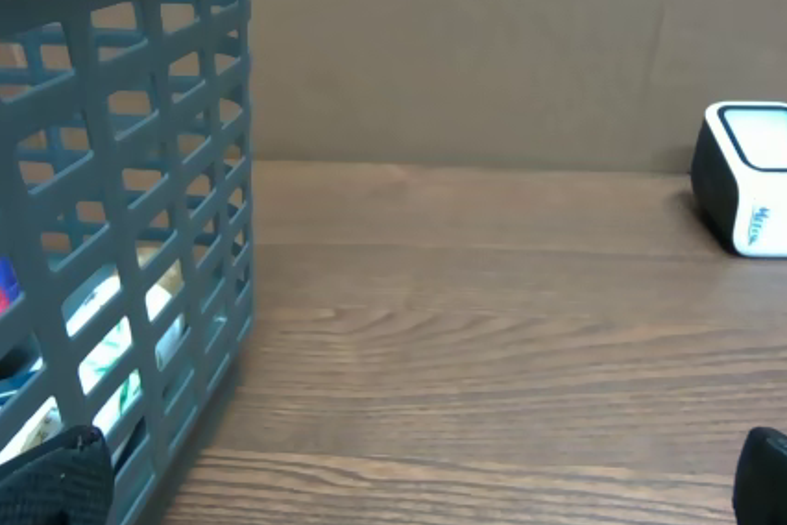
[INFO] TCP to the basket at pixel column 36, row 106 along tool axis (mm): 67
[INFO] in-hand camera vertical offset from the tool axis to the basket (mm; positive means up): 41
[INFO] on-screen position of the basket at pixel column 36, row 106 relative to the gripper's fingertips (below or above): above
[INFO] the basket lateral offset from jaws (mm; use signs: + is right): -87
